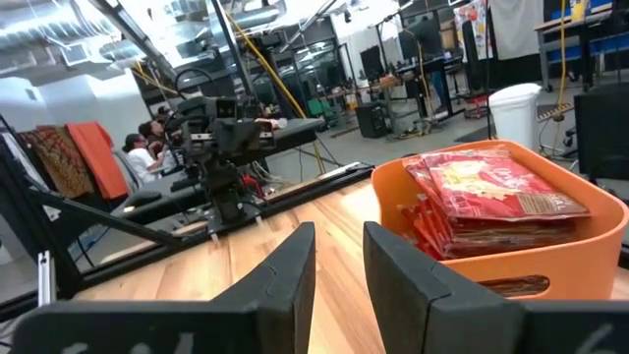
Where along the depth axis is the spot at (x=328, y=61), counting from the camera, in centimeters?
Around 536.6 centimeters
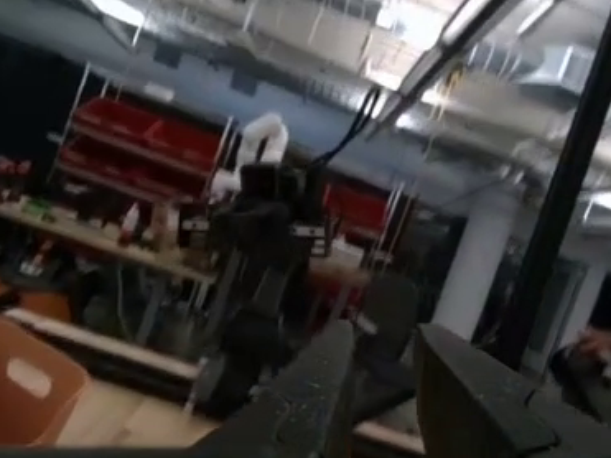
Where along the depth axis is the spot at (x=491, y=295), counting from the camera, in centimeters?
Around 395.3 centimeters
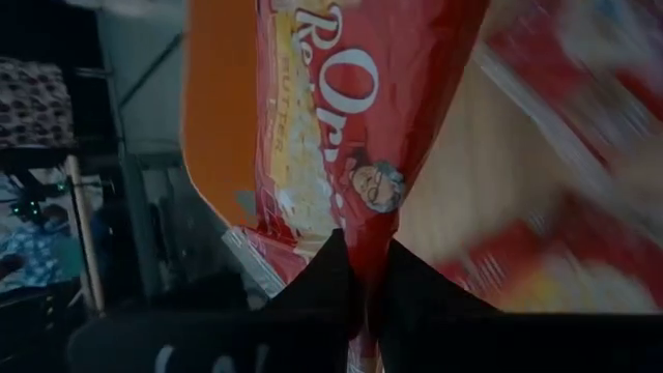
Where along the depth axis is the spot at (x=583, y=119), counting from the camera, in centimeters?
Around 19.2 centimeters
